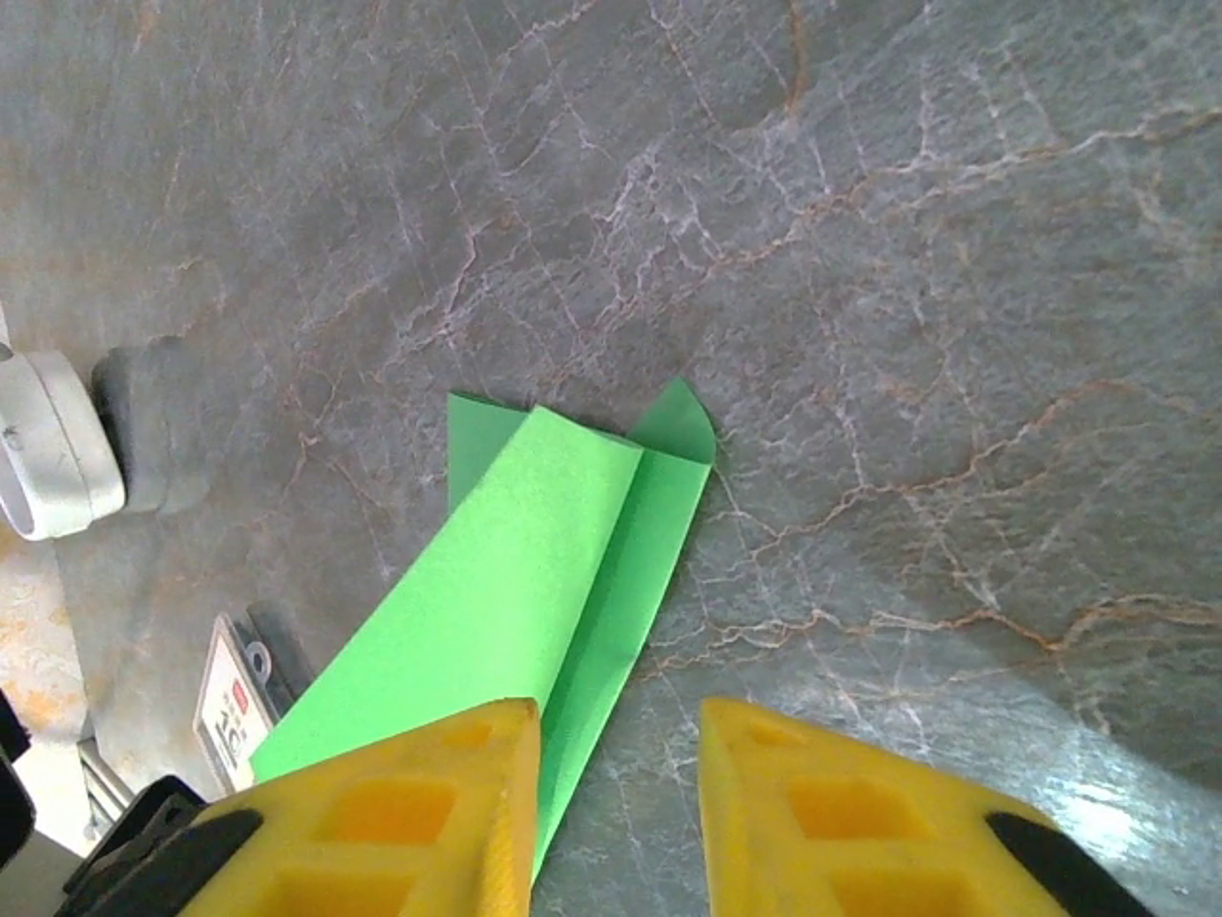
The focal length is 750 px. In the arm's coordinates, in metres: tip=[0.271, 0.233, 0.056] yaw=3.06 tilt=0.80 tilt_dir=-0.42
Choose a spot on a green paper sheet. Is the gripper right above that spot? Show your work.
Green paper sheet: pixel (510, 612)
Where the gripper would land: (791, 632)
Error right in the picture ≈ -0.049 m
Error up in the picture ≈ -0.005 m, ignoring height (the point only appears above the landing spot because of the viewpoint)
Picture right, in the arm's axes = (cos(yaw), sin(yaw)) = (cos(3.06), sin(3.06)) = (-0.997, 0.082)
Picture up, in the arm's axes = (-sin(yaw), cos(yaw)) = (-0.082, -0.997)
Move = error right * picture right + error up * picture up = -0.049 * (-0.997, 0.082) + (-0.005) * (-0.082, -0.997) = (0.049, 0.001) m
New position = tip + move = (0.271, 0.233) + (0.049, 0.001) = (0.320, 0.234) m
Length of the move = sqrt(0.049^2 + 0.001^2) = 0.049 m
Lined up (within 0.02 m)? 0.049 >= 0.02, so no
